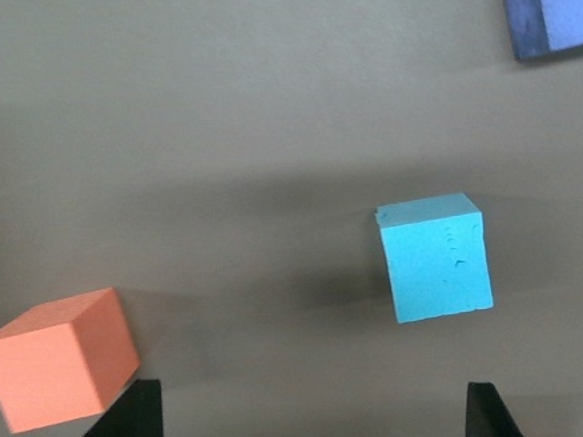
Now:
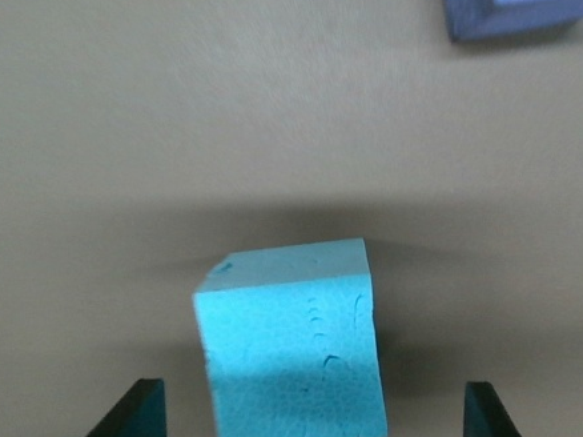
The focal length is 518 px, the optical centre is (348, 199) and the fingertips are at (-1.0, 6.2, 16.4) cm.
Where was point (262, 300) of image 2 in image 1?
[420, 230]
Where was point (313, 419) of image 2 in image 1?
[450, 297]
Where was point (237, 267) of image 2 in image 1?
[391, 213]
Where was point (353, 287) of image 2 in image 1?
[471, 220]
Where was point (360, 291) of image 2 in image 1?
[475, 222]
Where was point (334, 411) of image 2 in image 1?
[462, 292]
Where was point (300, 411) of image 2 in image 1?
[442, 293]
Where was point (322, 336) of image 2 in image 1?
[454, 249]
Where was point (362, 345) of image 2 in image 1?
[478, 254]
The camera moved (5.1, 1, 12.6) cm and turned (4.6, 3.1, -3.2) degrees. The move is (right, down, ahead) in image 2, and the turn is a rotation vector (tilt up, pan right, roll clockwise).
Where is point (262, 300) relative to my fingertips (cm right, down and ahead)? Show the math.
Match in image 1: (420, 230)
Lens distortion: small
Without the rotation = (420, 230) rotated by (-4.6, -3.1, 3.2) degrees = (389, 275)
Disparity in x = 389 - 262 = 127 px
Pixels from centre = 389 - 348 = 41 px
Depth = (focal length × move right - pixels from centre × move ahead) / disparity = (518 × 5.1 - 41 × 12.6) / 127 = (2641.8 - 516.6) / 127 = 2125.2 / 127 = 16.7 cm
Right of the camera = (x - centre x) × depth / focal length = (262 - 348) × 16.7 / 518 = -2.8 cm
Down from the camera = (y - centre y) × depth / focal length = (300 - 199) × 16.7 / 518 = 3.3 cm
From the fingertips = (right, down, depth) - fingertips = (-2.8, 3.3, 16.7) - (-1.0, 6.2, 16.4) = (-1.8, -2.9, 0.3) cm
Between the fingers? no
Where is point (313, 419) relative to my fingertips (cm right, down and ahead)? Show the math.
Match in image 1: (450, 297)
Lens distortion: small
Without the rotation = (450, 297) rotated by (-4.6, -3.1, 3.2) degrees = (416, 345)
Disparity in x = 416 - 313 = 103 px
Pixels from centre = 416 - 348 = 68 px
Depth = (focal length × move right - pixels from centre × move ahead) / disparity = (518 × 5.1 - 68 × 12.6) / 103 = (2641.8 - 856.8) / 103 = 1785 / 103 = 17.3 cm
Right of the camera = (x - centre x) × depth / focal length = (313 - 348) × 17.3 / 518 = -1.2 cm
Down from the camera = (y - centre y) × depth / focal length = (419 - 199) × 17.3 / 518 = 7.3 cm
From the fingertips = (right, down, depth) - fingertips = (-1.2, 7.3, 17.3) - (-1.0, 6.2, 16.4) = (-0.2, 1.1, 0.9) cm
Between the fingers? maybe
